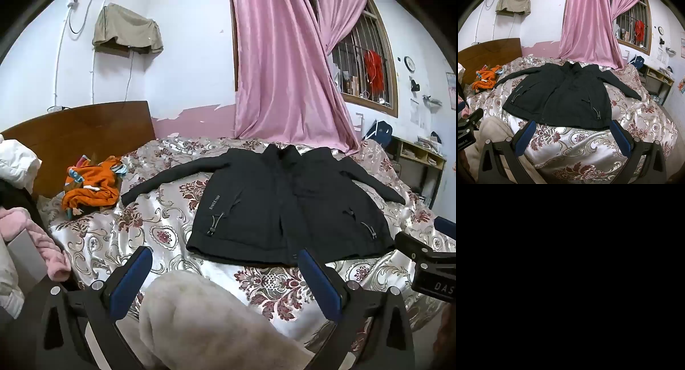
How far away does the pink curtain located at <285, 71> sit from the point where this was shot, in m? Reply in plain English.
That's 1.112 meters.

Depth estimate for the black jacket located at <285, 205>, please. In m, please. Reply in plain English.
Looks like 0.391 meters.

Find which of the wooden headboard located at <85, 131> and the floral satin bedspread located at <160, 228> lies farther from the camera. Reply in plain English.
Probably the wooden headboard.

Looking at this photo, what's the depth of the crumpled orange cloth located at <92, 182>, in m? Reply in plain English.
About 0.577 meters from the camera.

